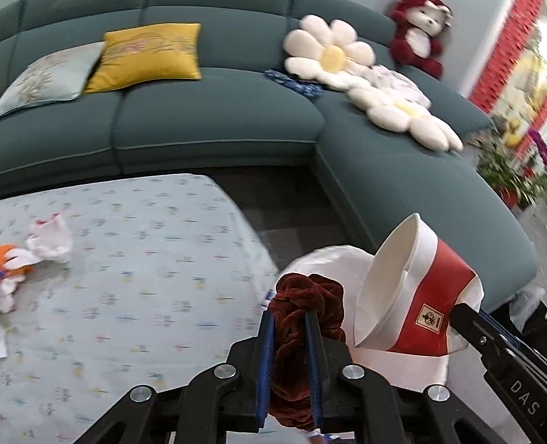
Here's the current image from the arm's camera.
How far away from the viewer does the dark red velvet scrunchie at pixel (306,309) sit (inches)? 4.5 in.
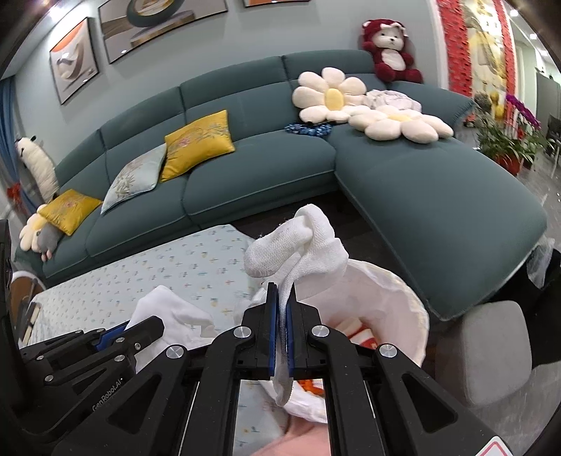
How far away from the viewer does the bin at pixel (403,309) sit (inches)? 11.2 in.
